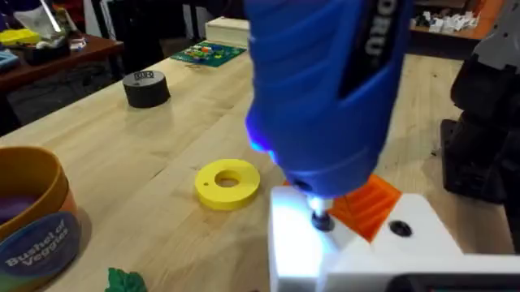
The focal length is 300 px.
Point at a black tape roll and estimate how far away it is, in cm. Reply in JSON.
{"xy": [146, 88], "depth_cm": 59.4}
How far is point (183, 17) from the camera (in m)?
2.63
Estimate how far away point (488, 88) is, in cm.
35.7
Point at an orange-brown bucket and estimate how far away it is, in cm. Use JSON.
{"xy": [32, 215], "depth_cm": 25.6}
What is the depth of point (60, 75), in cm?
327.6
